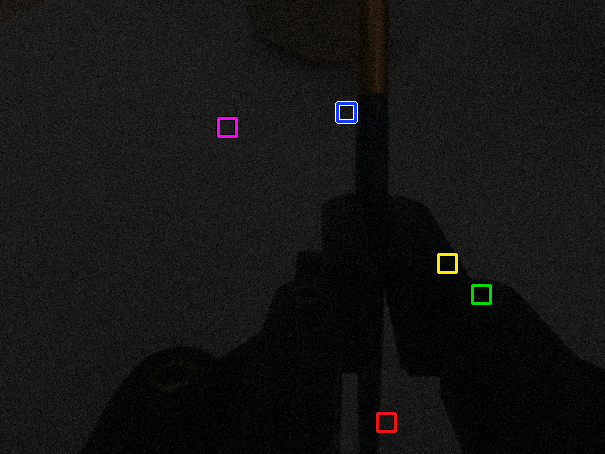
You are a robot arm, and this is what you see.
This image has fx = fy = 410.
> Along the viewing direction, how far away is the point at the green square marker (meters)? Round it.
0.07 m.
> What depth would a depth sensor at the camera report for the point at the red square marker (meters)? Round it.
0.17 m.
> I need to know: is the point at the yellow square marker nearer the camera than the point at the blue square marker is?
Yes.
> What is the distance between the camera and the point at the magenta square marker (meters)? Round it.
0.26 m.
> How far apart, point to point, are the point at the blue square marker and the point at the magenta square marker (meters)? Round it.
0.08 m.
